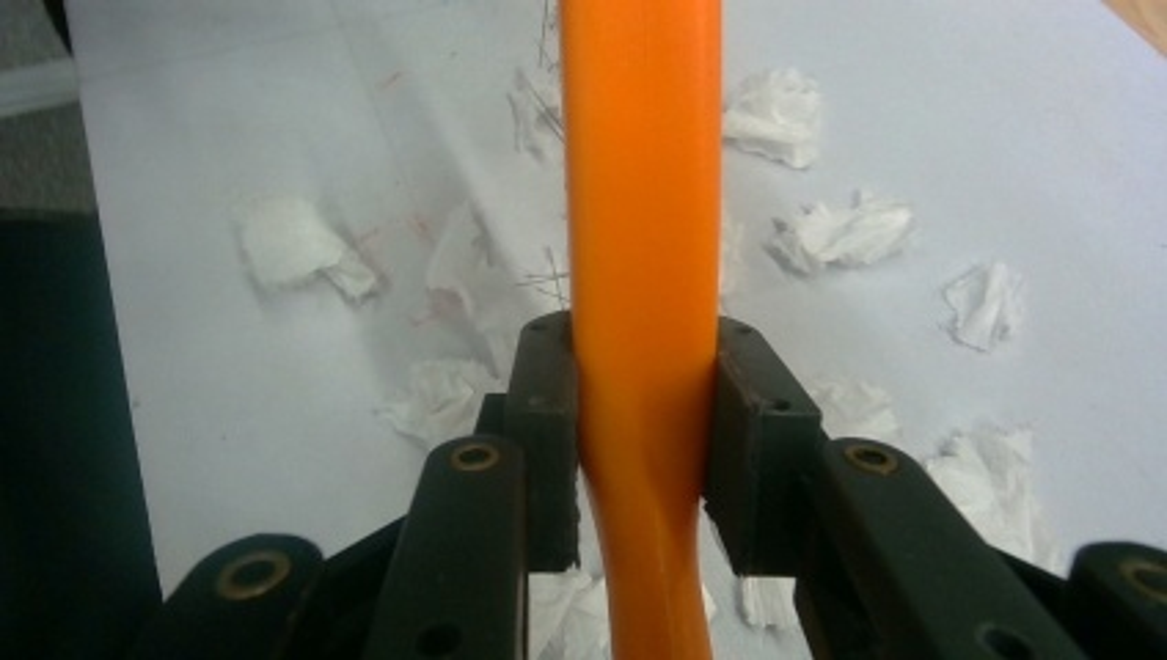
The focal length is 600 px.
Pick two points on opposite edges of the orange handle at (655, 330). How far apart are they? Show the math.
Physical size ~ 2.1 cm
Opposite edges: (573, 330), (714, 330)
Size in pixels = 714 - 573 = 141 px
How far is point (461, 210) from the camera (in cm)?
23.2
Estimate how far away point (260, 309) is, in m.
0.207
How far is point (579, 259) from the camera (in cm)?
8.7
